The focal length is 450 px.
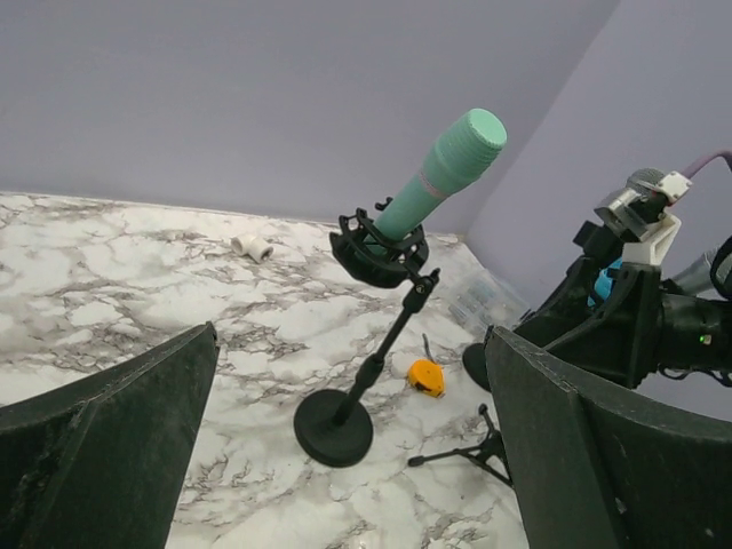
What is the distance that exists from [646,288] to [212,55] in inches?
25.56

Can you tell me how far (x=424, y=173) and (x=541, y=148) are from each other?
2.611ft

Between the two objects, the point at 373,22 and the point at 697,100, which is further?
the point at 697,100

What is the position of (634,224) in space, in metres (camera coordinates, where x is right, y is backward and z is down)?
(0.208, -0.349, -0.043)

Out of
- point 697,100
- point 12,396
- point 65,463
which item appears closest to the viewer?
point 65,463

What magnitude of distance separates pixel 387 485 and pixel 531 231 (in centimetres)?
71.2

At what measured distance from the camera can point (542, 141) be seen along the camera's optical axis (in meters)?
1.033

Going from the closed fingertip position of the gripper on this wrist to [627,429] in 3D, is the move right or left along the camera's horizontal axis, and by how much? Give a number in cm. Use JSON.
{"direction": "right", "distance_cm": 4.7}

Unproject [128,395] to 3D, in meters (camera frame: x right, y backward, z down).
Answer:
(-0.052, -0.095, 0.025)

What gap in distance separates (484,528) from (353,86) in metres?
0.721

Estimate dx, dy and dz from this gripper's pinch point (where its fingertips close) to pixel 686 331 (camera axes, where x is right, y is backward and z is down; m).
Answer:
(0.243, -0.180, 0.019)

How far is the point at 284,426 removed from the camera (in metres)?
0.574

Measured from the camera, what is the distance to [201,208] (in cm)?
83.4

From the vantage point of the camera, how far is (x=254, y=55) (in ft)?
2.245

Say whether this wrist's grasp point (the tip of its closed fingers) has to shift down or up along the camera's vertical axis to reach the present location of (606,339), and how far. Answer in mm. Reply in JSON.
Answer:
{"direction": "down", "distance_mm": 23}

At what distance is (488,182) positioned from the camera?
43.91 inches

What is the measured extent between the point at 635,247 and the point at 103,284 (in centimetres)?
63.9

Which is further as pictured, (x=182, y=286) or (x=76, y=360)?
(x=182, y=286)

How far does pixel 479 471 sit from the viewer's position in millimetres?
647

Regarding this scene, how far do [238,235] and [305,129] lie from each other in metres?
0.227

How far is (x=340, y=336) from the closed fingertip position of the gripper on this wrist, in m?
0.592

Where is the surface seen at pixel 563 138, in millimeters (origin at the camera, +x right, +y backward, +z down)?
(433, -993, -315)

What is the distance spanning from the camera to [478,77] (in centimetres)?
87.6

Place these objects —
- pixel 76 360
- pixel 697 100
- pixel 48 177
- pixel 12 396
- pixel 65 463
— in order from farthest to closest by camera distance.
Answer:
pixel 697 100 > pixel 48 177 > pixel 76 360 > pixel 12 396 > pixel 65 463

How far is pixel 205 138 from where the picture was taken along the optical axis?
29.45 inches

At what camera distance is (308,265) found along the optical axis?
0.838 metres

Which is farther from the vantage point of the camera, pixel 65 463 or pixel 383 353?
pixel 383 353
